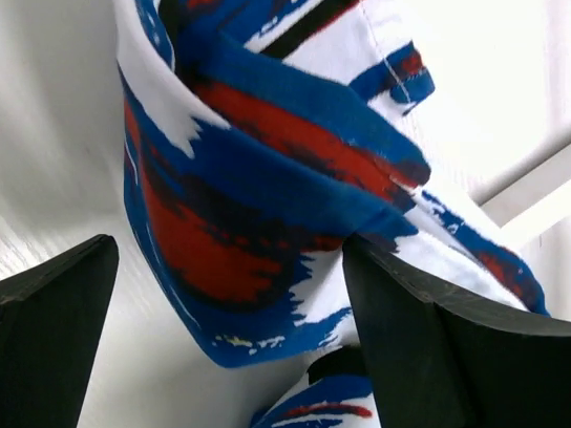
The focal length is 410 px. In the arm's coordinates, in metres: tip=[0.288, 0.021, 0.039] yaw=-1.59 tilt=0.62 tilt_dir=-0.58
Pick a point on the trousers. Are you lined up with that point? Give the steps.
Trousers: pixel (252, 245)
Where the gripper would land if lowered straight down: (228, 242)
Gap right in the image ≈ 0.000 m
Gap up in the image ≈ 0.011 m
Image right, in the arm's axes = (cos(yaw), sin(yaw)) = (cos(-1.59), sin(-1.59)) = (-0.019, -1.000)
Image up, in the arm's axes = (-sin(yaw), cos(yaw)) = (1.000, -0.019)
Move = gap right * image right + gap up * image up = 0.000 * (-0.019, -1.000) + 0.011 * (1.000, -0.019) = (0.011, 0.000) m
Goal = tip + move = (0.288, 0.021) + (0.011, 0.000) = (0.299, 0.021) m
Length of the move = sqrt(0.011^2 + 0.000^2) = 0.011 m
Lined up (within 0.02 m)? 0.011 < 0.02, so yes
